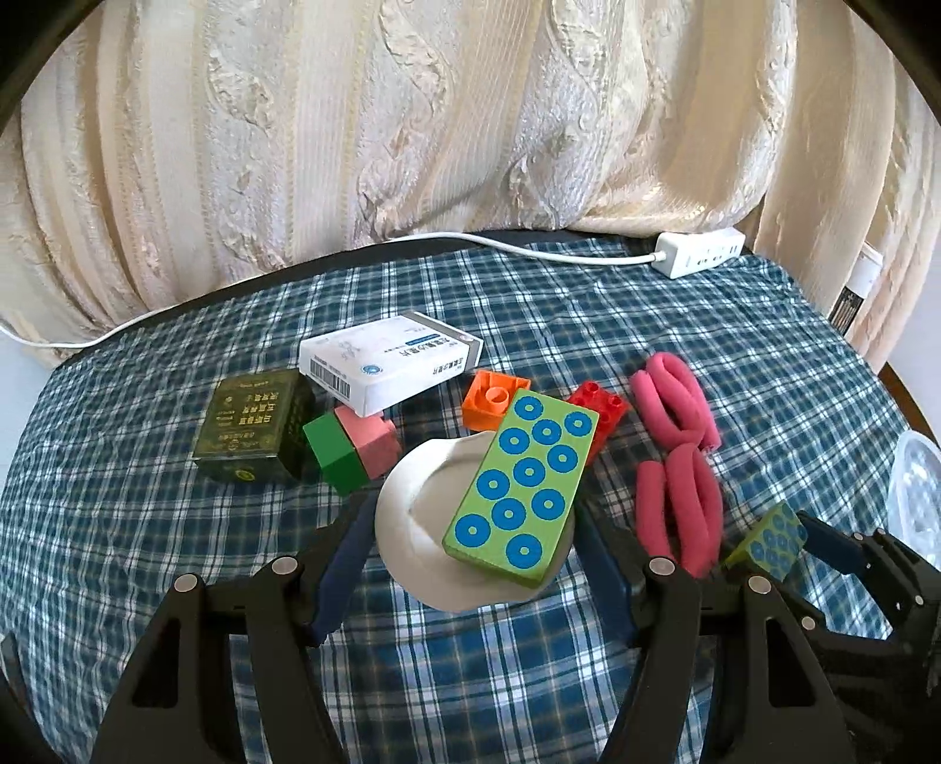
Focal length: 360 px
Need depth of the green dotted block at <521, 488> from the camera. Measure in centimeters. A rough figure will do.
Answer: 10
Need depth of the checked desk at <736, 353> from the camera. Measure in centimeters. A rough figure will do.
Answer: 25
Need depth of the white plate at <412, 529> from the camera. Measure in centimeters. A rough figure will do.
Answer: 11
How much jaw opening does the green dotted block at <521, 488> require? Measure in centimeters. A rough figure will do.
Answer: 3
